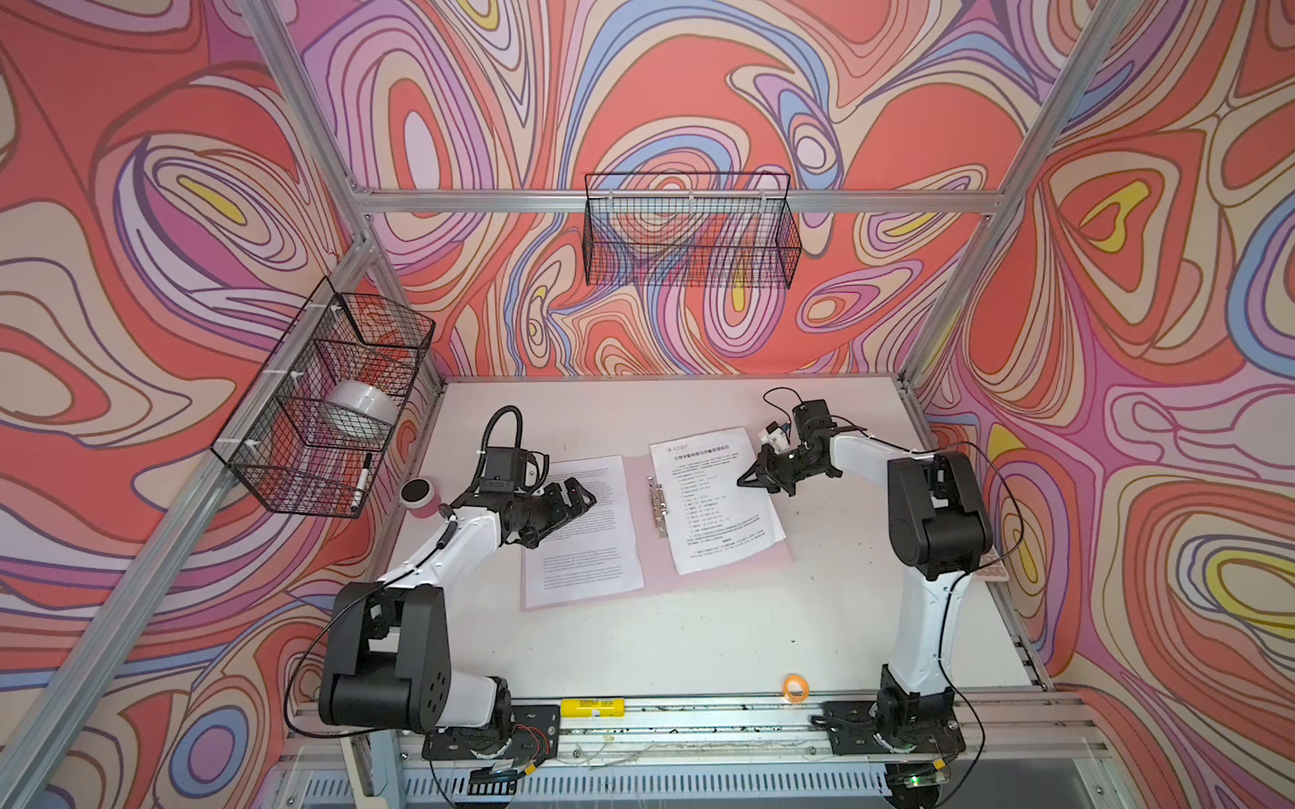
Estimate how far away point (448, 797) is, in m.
0.69
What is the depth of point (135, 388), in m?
0.54
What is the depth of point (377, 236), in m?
0.97
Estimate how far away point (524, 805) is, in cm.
69.0
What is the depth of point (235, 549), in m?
0.67
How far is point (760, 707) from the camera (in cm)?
78.1
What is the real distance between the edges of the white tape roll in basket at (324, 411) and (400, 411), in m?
0.10
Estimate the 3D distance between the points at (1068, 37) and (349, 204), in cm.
121.6
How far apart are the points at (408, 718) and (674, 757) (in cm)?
46.1
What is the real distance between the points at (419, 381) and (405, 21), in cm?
71.7
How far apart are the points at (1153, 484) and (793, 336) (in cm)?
69.6
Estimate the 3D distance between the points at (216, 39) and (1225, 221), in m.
1.27
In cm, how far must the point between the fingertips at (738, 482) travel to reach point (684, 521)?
13.7
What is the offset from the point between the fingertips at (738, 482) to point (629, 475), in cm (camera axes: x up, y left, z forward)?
1.1, 22.3, 3.2
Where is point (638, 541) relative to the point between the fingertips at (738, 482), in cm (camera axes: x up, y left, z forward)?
-10.5, 20.2, -6.1
